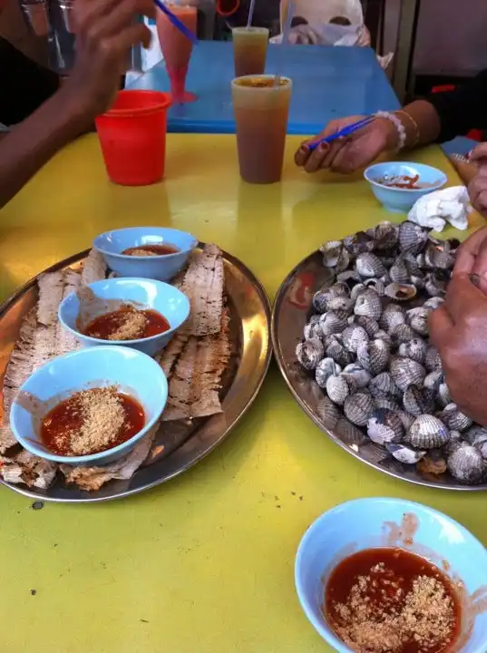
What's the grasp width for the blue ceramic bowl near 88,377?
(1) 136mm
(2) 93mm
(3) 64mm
(2)
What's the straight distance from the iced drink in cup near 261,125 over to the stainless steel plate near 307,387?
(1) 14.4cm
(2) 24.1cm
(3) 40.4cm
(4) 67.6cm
(3)
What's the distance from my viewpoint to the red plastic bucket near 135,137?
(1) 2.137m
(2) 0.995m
(2)
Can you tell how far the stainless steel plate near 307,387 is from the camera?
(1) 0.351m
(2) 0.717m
(2)
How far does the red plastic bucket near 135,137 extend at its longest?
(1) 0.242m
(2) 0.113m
(2)
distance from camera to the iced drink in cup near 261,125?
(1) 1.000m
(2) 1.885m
(1)
